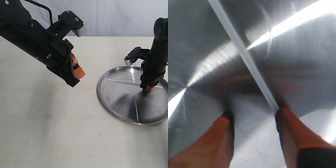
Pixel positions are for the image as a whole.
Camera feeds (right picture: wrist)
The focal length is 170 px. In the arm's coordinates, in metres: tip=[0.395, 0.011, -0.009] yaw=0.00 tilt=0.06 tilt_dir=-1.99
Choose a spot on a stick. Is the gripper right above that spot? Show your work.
Stick: at (241, 52)
Where the gripper would land: (257, 123)
Gap right in the picture ≈ -0.011 m
Gap up in the picture ≈ 0.051 m
Picture right, in the arm's axes = (cos(yaw), sin(yaw)) = (cos(0.00), sin(0.00)) = (1.000, 0.000)
Picture up, in the arm's axes = (-sin(yaw), cos(yaw)) = (0.000, 1.000)
Move = gap right × picture right + gap up × picture up = -0.011 × (1.000, 0.000) + 0.051 × (0.000, 1.000) = (-0.011, 0.051) m
Target = tip + move = (0.395, 0.011) + (-0.011, 0.051) = (0.384, 0.062) m
Length of the move = √((-0.011)² + 0.051²) = 0.052 m
Lined up (within 0.02 m)? 0.052 ≥ 0.02, so no
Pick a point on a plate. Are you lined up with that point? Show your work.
Plate: at (178, 42)
Where the gripper would land: (257, 123)
Gap right in the picture ≈ -0.047 m
Gap up in the picture ≈ 0.056 m
Picture right, in the arm's axes = (cos(yaw), sin(yaw)) = (cos(0.00), sin(0.00)) = (1.000, 0.000)
Picture up, in the arm's axes = (-sin(yaw), cos(yaw)) = (0.000, 1.000)
Move = gap right × picture right + gap up × picture up = -0.047 × (1.000, 0.000) + 0.056 × (0.000, 1.000) = (-0.047, 0.056) m
Target = tip + move = (0.395, 0.011) + (-0.047, 0.056) = (0.348, 0.067) m
Length of the move = √((-0.047)² + 0.056²) = 0.073 m
Lined up (within 0.02 m)? 0.073 ≥ 0.02, so no
